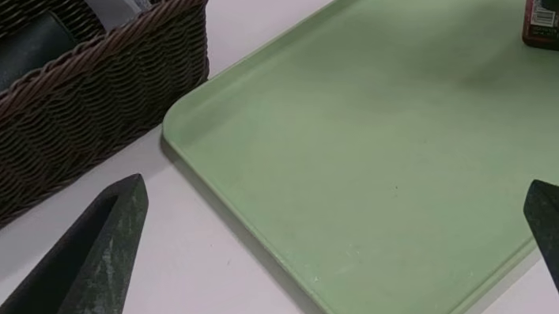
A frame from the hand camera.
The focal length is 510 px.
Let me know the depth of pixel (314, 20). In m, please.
Roughly 0.454 meters

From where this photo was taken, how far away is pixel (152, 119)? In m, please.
Roughly 0.415 meters

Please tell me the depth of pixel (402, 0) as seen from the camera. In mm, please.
Roughly 456 millimeters

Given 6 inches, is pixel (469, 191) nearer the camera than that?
No

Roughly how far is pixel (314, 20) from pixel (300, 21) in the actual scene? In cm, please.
Roughly 1.2 centimeters

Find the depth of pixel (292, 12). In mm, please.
Roughly 492 millimeters

